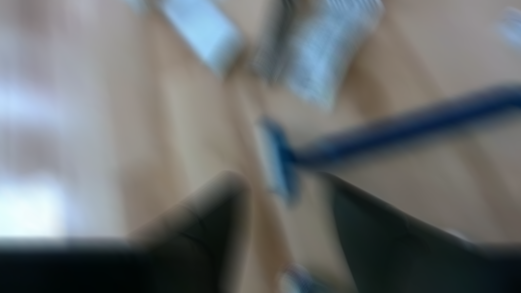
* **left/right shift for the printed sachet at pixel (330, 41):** Right by 0.026 meters.
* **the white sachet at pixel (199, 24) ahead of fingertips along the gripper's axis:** 0.092 meters.
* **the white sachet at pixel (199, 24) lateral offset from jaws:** Left by 0.051 meters.
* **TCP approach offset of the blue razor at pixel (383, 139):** 0.017 meters.
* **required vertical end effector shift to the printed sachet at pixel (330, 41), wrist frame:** Up by 0.061 meters.
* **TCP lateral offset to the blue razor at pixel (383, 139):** Right by 0.045 meters.
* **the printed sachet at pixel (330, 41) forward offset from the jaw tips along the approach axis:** 0.053 meters.
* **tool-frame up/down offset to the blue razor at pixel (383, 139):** Up by 0.019 meters.
